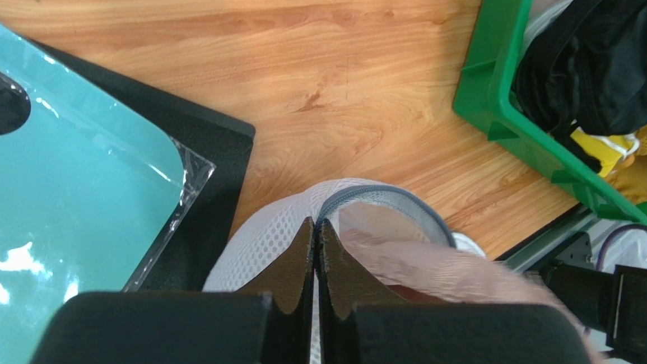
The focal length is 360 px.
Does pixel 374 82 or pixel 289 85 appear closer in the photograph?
pixel 289 85

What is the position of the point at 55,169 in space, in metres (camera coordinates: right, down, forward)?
(-0.140, -0.007, 0.186)

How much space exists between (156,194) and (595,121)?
1.180ft

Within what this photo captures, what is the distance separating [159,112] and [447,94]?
0.835 ft

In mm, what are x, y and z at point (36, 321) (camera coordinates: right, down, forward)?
(-146, 71, 180)

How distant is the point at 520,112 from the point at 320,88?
18.8cm

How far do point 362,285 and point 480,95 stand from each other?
11.31 inches

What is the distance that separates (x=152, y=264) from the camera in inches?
8.21

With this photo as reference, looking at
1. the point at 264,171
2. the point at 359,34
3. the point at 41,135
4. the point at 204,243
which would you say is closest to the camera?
the point at 41,135

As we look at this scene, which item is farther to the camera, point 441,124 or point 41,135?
point 441,124

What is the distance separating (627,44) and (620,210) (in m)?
0.21

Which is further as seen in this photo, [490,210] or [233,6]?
[490,210]

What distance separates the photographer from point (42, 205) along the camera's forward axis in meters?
0.18

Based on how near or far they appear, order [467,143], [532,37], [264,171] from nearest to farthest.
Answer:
[264,171] → [532,37] → [467,143]

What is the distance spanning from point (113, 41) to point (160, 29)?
0.090 ft

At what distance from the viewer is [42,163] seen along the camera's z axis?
0.601ft

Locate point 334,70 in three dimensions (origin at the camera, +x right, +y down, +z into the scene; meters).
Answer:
(0.008, -0.085, 0.279)

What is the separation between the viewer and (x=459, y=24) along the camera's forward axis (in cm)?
35.2

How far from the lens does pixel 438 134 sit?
13.34 inches

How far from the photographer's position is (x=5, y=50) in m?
0.18

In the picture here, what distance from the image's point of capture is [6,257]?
0.17 metres

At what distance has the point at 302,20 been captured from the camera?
10.40 inches

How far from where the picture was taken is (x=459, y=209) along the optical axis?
0.36 meters
